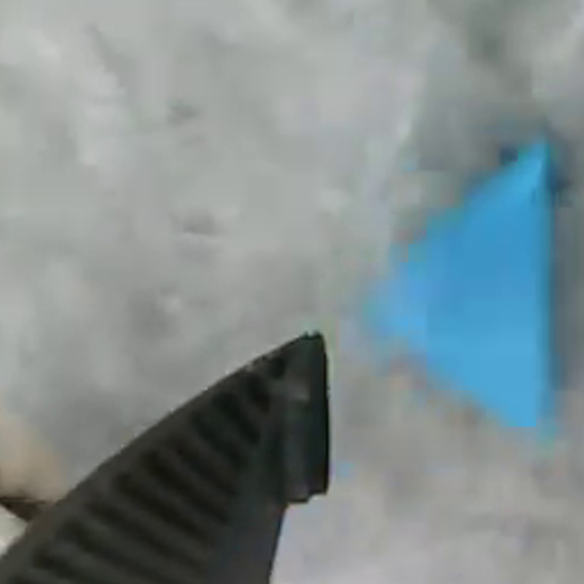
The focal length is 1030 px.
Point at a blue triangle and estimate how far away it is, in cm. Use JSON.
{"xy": [464, 304], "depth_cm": 14.5}
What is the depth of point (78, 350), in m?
0.17
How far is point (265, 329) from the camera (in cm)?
16.0
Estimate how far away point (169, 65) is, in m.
0.14
